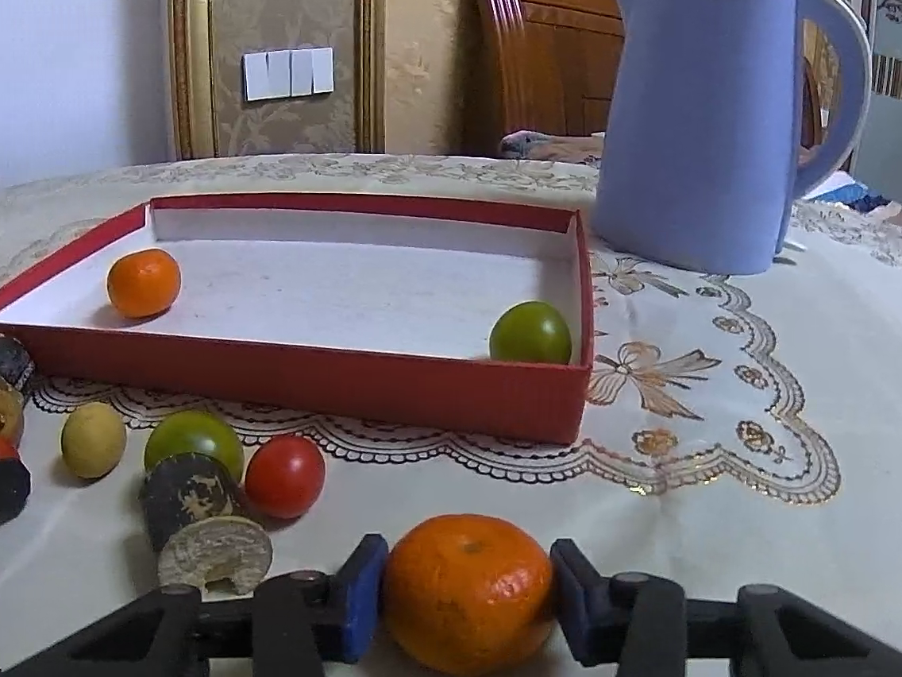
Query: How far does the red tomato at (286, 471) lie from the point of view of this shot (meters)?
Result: roughly 0.178 m
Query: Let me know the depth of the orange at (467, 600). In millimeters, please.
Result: roughly 115 mm
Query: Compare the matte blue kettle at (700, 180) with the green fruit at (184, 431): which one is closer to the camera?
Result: the green fruit
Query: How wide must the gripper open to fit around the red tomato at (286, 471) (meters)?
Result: roughly 0.025 m
